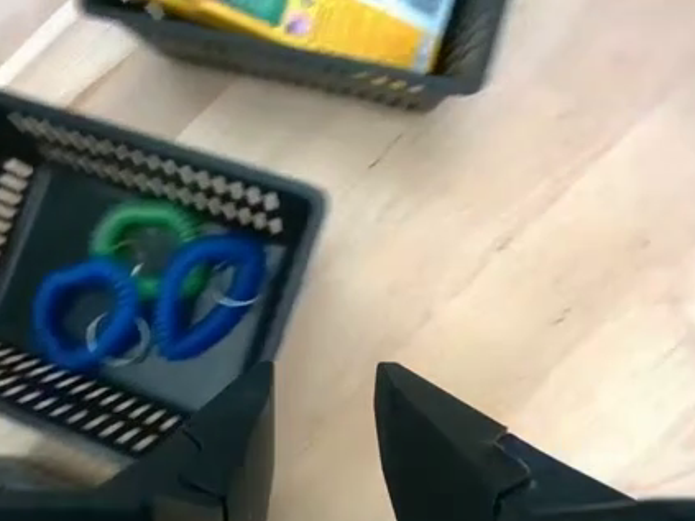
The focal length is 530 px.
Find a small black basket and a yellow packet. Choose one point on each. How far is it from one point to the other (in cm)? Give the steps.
Small black basket: pixel (27, 168), depth ≈ 24.4 cm
Yellow packet: pixel (373, 27), depth ≈ 21.6 cm
Gap in the image plane ≈ 16.3 cm
Depth gap = 24.4 − 21.6 = 2.8 cm
Distance = √(gap in the image plane² + depth gap²) = √(16.3² + 2.8²) = 16.5 cm
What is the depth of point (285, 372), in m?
0.230
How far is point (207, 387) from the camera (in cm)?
23.2
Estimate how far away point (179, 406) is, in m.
0.232
